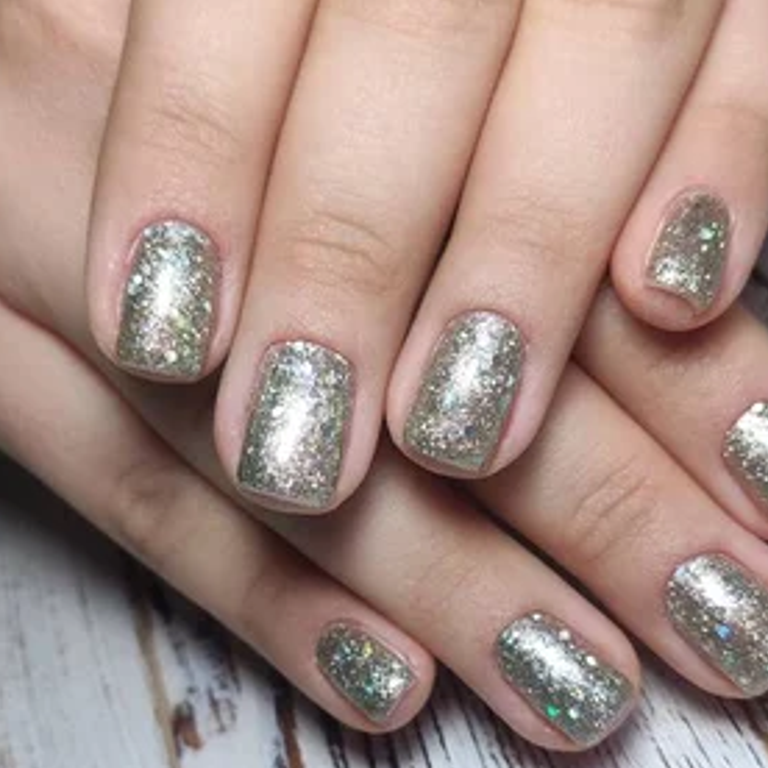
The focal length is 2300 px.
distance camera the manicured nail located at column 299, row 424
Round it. 19 centimeters or so.
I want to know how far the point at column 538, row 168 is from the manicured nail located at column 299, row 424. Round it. approx 3 centimeters
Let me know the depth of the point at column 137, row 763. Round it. That's 21 centimeters.
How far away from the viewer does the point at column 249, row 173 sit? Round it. Around 19 centimeters.
